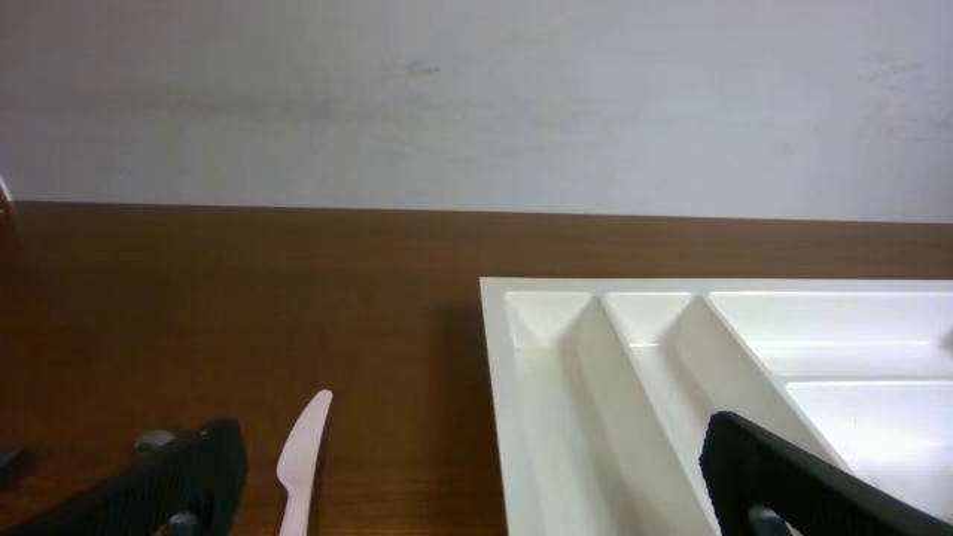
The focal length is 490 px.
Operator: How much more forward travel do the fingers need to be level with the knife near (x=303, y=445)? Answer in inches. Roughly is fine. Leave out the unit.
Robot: 6
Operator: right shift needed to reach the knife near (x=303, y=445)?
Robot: No.
